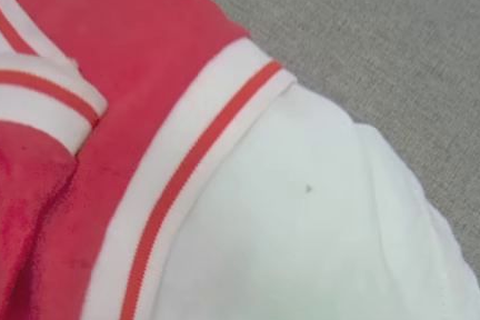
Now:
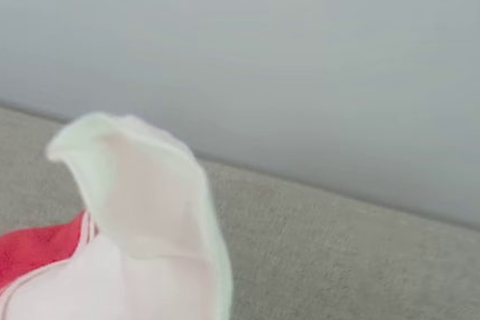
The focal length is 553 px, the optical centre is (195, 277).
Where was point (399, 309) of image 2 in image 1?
out of view
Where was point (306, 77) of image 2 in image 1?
out of view
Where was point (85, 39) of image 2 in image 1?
out of view
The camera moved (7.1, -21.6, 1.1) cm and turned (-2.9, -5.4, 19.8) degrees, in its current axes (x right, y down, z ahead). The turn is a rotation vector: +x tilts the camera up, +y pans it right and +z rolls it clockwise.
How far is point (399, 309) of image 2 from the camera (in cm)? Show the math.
Match in image 1: out of view, so can't triangulate
Depth by eye ~ 23.1 cm
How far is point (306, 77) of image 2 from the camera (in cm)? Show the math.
Match in image 1: out of view, so can't triangulate
Depth by eye ~ 35.2 cm
